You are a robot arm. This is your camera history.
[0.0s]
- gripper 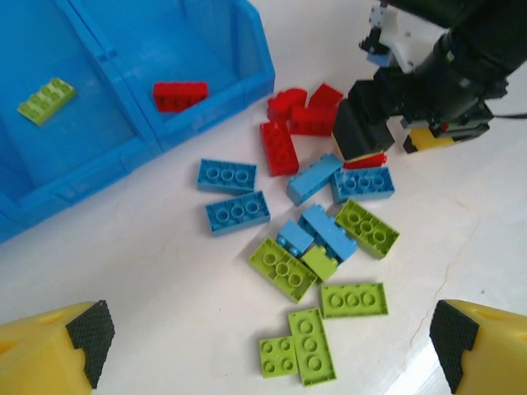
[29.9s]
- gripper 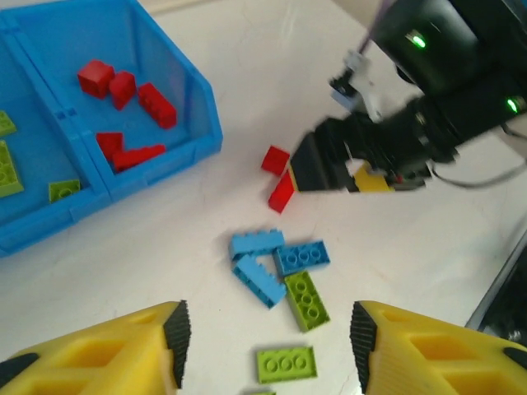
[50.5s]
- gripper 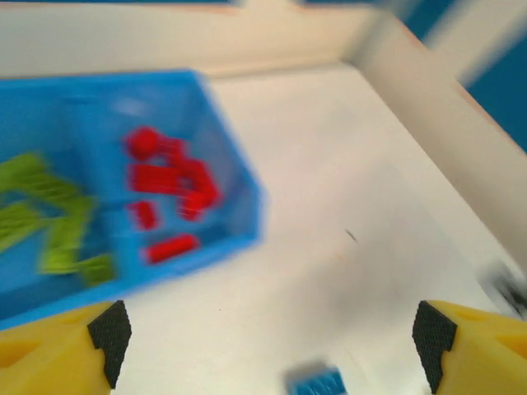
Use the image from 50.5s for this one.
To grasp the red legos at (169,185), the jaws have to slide left.
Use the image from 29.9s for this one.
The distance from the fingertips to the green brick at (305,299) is 11.9 in.
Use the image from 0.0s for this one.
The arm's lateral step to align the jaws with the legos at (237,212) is 1.2 in to the left.
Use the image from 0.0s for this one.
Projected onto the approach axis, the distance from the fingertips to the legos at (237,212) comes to 9.4 in.
